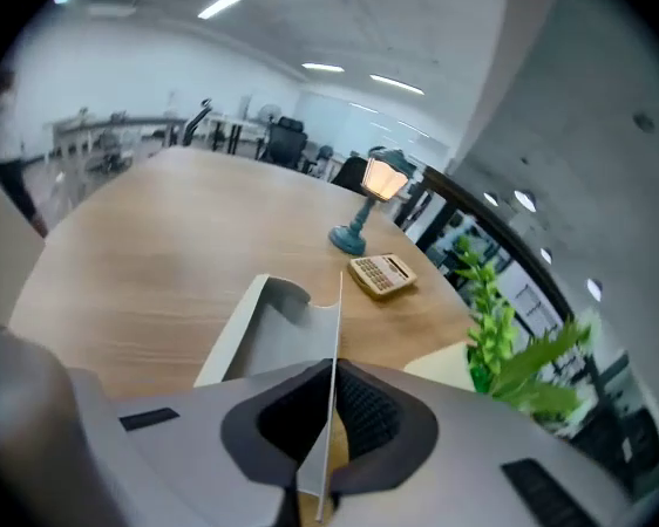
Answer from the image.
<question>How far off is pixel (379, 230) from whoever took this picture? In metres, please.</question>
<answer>0.490 metres</answer>
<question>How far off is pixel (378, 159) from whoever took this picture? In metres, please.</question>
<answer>0.236 metres</answer>
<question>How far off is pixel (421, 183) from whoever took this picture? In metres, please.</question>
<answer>0.658 metres</answer>
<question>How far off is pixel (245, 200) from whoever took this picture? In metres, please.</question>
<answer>0.330 metres</answer>
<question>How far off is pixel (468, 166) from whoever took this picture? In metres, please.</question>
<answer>4.280 metres</answer>
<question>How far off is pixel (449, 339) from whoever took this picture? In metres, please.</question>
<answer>0.235 metres</answer>
